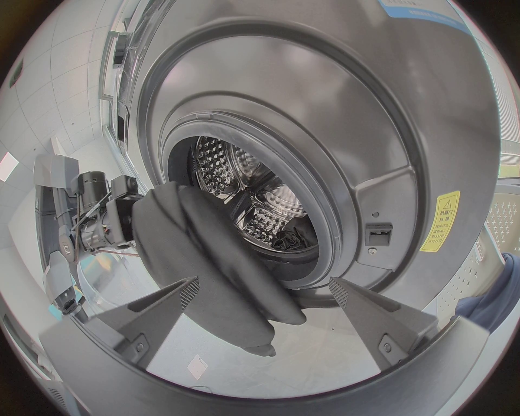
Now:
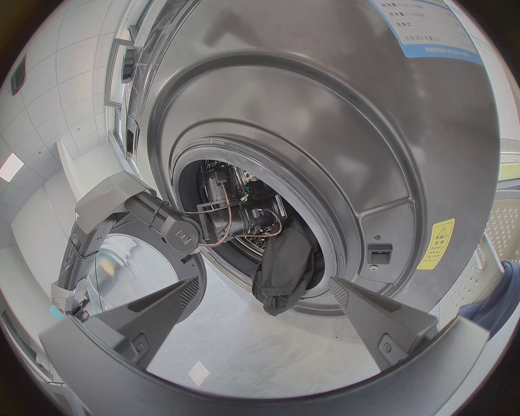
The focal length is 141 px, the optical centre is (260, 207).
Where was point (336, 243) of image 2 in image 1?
[332, 222]
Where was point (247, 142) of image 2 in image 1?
[239, 114]
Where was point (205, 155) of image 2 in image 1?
[194, 132]
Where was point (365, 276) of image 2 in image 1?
[363, 261]
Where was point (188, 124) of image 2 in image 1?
[179, 101]
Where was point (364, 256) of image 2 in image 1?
[361, 236]
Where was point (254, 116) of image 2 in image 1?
[247, 86]
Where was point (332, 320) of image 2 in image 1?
[326, 309]
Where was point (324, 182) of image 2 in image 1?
[319, 154]
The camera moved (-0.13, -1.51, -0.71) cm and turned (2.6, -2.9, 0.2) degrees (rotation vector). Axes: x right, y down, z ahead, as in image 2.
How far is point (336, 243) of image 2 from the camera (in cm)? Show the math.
In image 1: (332, 222)
Lens distortion: too large to triangulate
Depth ≈ 11.7 cm
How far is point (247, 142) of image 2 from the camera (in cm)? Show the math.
In image 1: (239, 114)
Lens distortion: too large to triangulate
Depth ≈ 10.9 cm
